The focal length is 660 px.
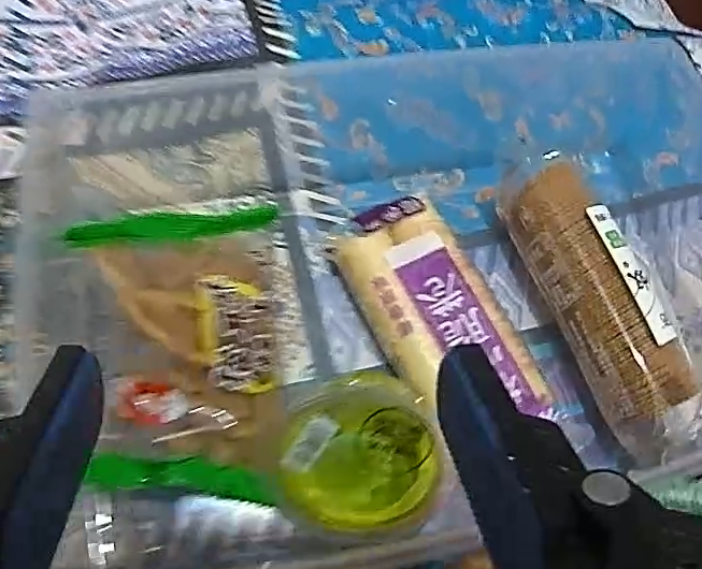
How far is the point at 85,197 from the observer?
261 mm

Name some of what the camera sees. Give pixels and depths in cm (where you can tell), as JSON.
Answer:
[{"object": "green jelly cup", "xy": [359, 456], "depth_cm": 18.8}, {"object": "brown cracker sleeve", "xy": [595, 302], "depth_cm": 23.0}, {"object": "clear plastic bin", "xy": [487, 96]}, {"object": "purple-labelled yellow roll", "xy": [443, 322], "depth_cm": 22.8}, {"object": "green-edged cookie bag", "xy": [187, 310], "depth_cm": 19.9}]

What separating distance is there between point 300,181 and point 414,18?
11.2 centimetres

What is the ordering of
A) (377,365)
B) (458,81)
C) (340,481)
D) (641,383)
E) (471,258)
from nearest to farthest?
(340,481) → (641,383) → (377,365) → (471,258) → (458,81)

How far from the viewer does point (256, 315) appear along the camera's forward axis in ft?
0.677

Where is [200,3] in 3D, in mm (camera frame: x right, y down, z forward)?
(-76, -144, 313)

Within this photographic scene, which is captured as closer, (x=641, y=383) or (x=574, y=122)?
(x=641, y=383)

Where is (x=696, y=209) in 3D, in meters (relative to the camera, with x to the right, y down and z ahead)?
(0.172, -0.031, 0.294)

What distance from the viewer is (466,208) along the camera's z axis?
27.7 centimetres

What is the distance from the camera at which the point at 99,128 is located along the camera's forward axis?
0.274 metres

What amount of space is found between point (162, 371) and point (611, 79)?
10.44 inches

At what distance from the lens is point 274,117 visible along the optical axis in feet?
0.939

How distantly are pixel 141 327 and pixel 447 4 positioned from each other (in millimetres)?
235

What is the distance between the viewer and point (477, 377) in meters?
0.104

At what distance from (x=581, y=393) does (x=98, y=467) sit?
0.566ft

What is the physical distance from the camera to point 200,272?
0.688ft

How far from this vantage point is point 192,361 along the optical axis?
0.193 metres

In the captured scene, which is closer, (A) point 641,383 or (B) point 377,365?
(A) point 641,383
